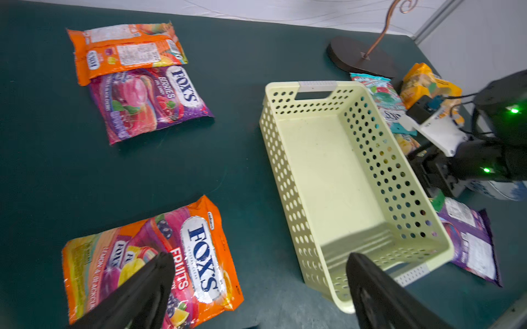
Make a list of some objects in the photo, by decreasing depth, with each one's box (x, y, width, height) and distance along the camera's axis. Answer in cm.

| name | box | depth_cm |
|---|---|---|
| copper metal stand | [327, 0, 91, 78] | 48.4 |
| yellow candy bag | [400, 63, 65, 63] | 46.6 |
| teal candy bag | [350, 73, 67, 63] | 44.5 |
| cream plastic basket | [260, 81, 193, 232] | 34.2 |
| orange candy bag | [67, 23, 121, 63] | 29.8 |
| purple candy bag | [89, 66, 125, 79] | 27.8 |
| orange candy bag | [62, 196, 181, 133] | 22.3 |

